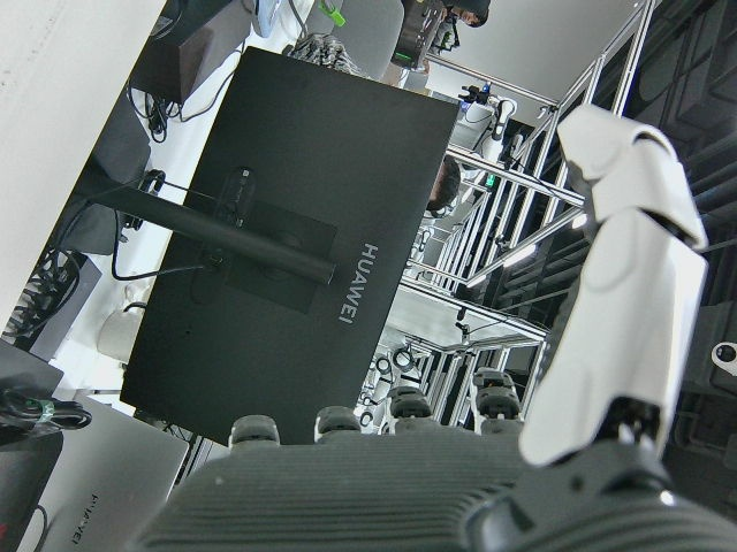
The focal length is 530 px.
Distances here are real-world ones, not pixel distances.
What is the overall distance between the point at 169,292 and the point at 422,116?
0.404 m

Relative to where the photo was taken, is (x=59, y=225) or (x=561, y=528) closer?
(x=561, y=528)

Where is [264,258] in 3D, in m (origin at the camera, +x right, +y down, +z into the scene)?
(-0.123, -0.025, 0.624)

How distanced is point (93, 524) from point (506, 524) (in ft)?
2.724

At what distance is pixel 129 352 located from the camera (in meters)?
0.826

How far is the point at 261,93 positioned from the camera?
2.340ft

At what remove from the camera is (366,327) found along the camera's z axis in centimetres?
68.0

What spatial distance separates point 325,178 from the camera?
27.29 inches

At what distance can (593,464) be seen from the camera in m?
0.095

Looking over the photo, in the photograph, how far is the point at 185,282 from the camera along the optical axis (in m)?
0.710

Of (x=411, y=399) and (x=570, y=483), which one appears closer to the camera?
(x=570, y=483)

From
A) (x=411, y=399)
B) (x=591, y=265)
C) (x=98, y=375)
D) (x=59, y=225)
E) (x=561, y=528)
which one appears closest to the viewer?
(x=561, y=528)

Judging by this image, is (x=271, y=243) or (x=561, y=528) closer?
(x=561, y=528)

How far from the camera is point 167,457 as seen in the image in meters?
0.749

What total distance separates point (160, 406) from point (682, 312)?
28.04 inches

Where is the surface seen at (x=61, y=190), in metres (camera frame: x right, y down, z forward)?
(-0.290, -0.084, 0.501)

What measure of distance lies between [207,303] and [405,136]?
1.108ft

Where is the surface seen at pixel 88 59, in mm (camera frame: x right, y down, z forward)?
(-250, -196, 472)

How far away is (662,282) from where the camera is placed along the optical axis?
101mm

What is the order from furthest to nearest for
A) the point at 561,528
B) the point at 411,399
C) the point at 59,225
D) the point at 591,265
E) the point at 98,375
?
the point at 98,375 → the point at 59,225 → the point at 411,399 → the point at 591,265 → the point at 561,528

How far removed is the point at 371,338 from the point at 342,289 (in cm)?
7.3

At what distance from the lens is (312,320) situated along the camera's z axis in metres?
0.687

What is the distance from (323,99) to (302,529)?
66.9 cm
